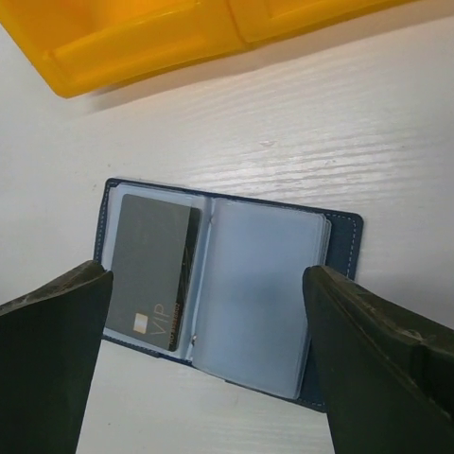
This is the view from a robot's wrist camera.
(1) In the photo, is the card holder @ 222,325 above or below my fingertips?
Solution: below
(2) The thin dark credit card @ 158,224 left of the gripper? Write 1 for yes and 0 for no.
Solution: 1
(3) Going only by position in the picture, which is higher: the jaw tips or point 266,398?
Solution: the jaw tips
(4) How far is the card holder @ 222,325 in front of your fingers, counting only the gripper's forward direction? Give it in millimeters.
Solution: 20
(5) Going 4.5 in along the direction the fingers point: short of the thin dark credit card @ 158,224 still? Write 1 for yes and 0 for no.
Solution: 0
